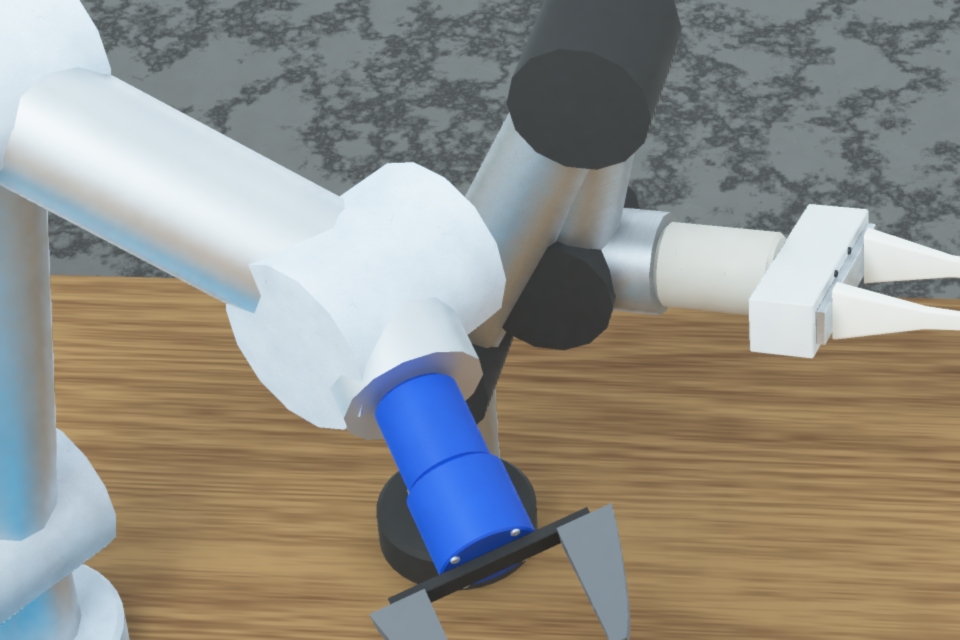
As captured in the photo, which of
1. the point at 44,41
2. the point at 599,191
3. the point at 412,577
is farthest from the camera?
the point at 412,577

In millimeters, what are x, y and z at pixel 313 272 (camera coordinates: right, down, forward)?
(-88, -25, 1359)

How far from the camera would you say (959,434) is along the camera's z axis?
1.90 m

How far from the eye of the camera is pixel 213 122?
383.7cm

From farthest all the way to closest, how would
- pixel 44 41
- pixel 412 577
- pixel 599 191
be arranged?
1. pixel 412 577
2. pixel 599 191
3. pixel 44 41

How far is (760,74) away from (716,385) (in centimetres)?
196.3

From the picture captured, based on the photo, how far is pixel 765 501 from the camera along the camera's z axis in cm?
185.5

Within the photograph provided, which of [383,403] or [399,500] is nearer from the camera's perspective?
[383,403]

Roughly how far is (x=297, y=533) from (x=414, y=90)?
2.08 metres

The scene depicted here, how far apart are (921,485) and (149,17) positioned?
2.43m

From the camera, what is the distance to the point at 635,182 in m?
3.67

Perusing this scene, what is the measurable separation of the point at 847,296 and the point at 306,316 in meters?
0.38

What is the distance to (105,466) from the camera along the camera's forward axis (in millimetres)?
1920

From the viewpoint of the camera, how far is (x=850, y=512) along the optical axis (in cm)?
184.2

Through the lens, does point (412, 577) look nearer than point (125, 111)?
No

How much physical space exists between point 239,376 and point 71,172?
2.081ft

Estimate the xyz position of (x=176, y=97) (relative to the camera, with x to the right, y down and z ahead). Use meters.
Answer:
(-0.458, -0.336, 3.891)

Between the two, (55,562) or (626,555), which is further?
(626,555)

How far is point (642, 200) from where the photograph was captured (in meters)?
3.64

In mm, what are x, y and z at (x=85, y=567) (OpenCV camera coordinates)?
(-274, 172, 1791)

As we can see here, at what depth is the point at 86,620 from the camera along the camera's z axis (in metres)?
1.75

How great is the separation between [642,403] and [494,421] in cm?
21.5

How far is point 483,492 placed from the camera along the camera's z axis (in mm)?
1331
